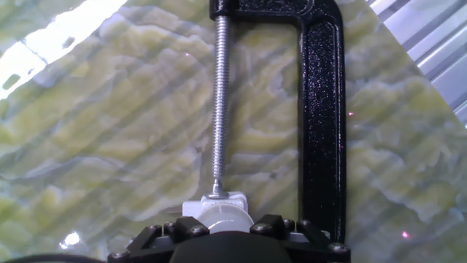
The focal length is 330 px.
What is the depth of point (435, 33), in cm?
34.7
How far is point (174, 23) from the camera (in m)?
0.346
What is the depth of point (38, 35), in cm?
34.4
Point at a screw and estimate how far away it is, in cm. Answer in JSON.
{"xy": [221, 80], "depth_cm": 32.0}
